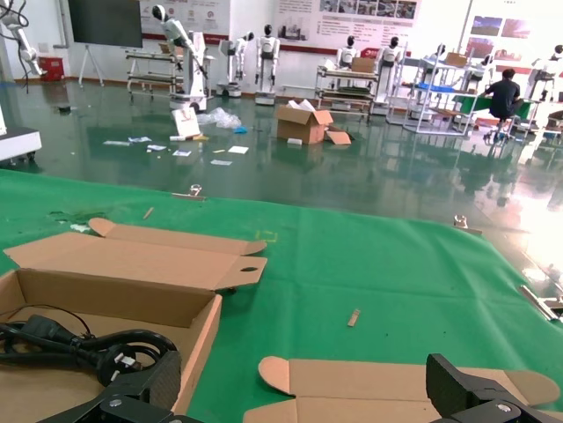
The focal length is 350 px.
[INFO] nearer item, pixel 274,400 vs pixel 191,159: pixel 274,400
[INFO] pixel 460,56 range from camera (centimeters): 477
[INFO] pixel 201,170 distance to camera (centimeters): 325
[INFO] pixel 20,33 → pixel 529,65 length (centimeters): 586
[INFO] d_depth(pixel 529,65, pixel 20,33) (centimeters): 218
